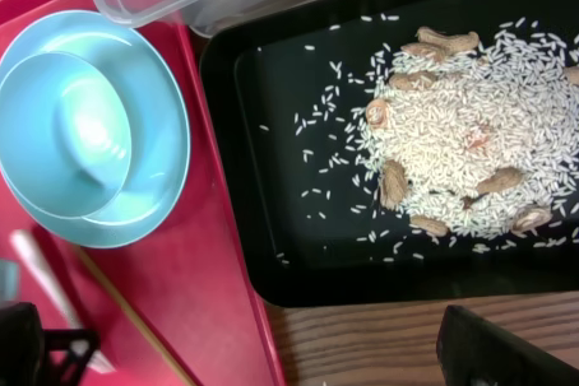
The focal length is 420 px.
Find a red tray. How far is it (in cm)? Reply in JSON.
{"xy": [176, 273], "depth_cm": 34.5}
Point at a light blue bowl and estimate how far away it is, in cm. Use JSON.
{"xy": [60, 124], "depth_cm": 34.4}
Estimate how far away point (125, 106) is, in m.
0.269
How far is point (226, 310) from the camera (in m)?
0.338
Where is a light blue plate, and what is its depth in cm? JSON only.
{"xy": [74, 32], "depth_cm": 31.3}
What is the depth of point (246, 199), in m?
0.297
